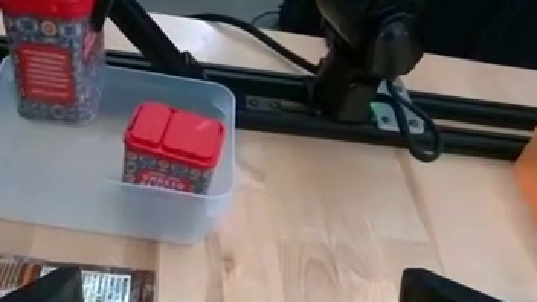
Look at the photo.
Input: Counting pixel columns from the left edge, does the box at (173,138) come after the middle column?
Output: no
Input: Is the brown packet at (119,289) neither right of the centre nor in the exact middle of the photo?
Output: yes
